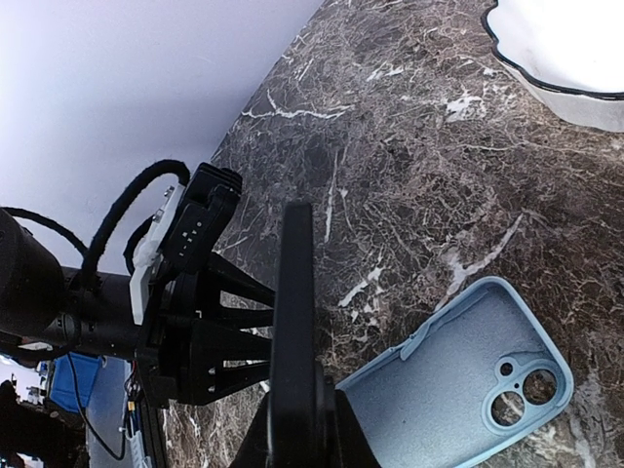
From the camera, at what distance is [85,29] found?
1.299ft

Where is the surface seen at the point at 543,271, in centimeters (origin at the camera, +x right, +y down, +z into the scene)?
(11.5, 1.8, 13.0)

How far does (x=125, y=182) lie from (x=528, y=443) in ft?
2.13

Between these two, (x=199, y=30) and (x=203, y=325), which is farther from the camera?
(x=199, y=30)

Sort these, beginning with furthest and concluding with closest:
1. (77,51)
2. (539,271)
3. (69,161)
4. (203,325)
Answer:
(69,161)
(77,51)
(203,325)
(539,271)

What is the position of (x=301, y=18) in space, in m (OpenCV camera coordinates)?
(-0.002, -0.397, 0.526)

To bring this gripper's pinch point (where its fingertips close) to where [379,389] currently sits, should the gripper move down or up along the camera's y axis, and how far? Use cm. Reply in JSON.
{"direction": "down", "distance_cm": 3.6}

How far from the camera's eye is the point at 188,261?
159 mm

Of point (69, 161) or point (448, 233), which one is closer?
point (448, 233)

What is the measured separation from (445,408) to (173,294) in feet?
0.53

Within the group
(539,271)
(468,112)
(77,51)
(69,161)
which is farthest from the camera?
(69,161)

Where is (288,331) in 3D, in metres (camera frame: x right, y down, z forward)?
(-0.003, 0.019, 0.065)

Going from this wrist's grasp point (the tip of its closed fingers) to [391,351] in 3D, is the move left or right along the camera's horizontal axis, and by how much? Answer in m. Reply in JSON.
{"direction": "right", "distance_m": 0.048}

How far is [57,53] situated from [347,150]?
0.51 metres

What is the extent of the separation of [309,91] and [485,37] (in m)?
0.22

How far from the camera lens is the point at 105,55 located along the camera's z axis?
433 millimetres

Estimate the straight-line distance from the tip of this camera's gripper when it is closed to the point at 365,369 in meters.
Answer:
0.09

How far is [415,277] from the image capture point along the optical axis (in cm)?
18.6

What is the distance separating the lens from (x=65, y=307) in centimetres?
16.3

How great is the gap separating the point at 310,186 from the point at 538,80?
21.1 cm

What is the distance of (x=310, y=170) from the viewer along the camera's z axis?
1.010 feet

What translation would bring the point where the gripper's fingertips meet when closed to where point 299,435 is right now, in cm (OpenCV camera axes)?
(-0.1, -1.7, -4.2)

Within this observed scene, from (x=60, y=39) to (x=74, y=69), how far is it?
6.1 cm

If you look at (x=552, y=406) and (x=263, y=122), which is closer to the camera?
(x=552, y=406)

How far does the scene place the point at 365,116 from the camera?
276 millimetres

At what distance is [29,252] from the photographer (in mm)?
122

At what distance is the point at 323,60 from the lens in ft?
1.25
